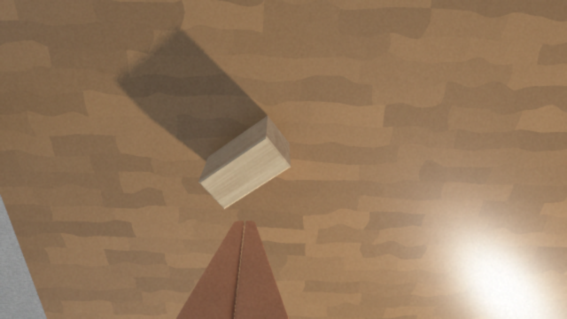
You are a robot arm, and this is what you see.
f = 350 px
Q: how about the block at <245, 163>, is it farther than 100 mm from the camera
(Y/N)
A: Y
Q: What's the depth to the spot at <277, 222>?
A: 32.9 cm.
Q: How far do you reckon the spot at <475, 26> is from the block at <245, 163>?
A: 19.3 cm
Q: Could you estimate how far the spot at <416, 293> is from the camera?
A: 37.2 cm from the camera.
